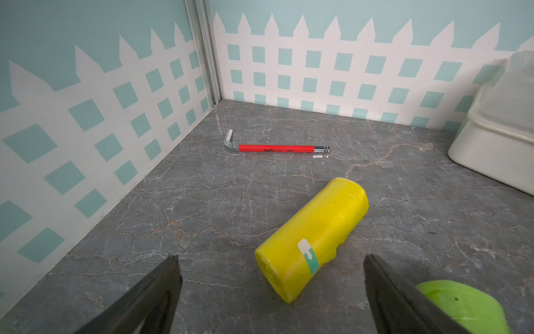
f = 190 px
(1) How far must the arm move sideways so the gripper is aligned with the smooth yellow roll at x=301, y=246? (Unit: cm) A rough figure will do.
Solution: 3 to the right
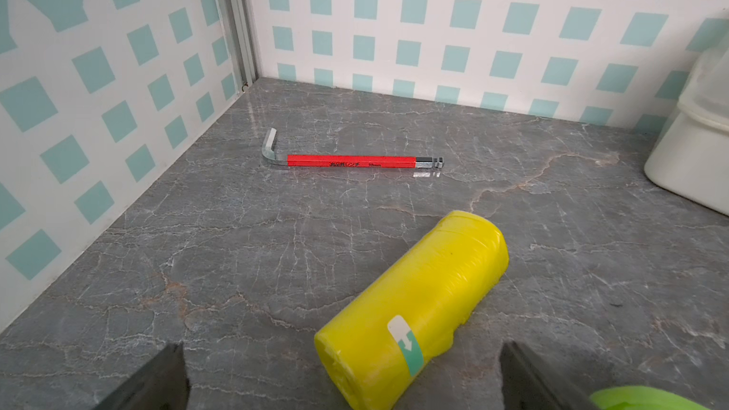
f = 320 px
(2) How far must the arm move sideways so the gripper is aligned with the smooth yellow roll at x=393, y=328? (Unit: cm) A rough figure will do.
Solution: 3 to the right
